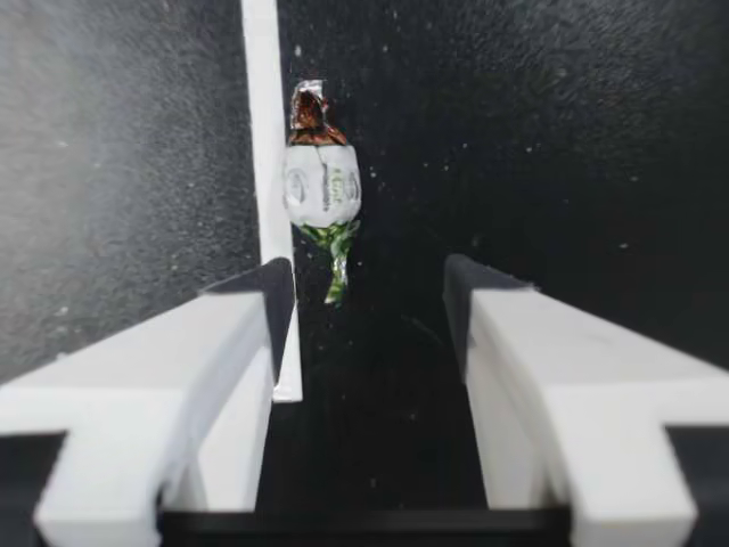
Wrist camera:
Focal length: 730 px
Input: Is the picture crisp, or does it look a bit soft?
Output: It looks rather soft and slightly blurry, so fine details are hard to make out.
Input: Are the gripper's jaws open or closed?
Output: The jaws are open, with a clear gap between them.
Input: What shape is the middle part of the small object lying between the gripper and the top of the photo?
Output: A short, rounded barrel
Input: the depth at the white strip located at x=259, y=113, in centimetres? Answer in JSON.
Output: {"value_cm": 19.3}
